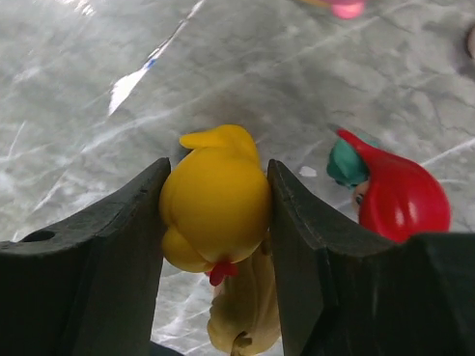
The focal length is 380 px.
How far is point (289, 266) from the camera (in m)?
0.09
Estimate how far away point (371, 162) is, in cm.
14.4
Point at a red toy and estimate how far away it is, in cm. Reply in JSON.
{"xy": [402, 201], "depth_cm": 13.0}
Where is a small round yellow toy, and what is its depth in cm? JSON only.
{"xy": [215, 206], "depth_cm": 11.8}
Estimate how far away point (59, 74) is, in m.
0.14
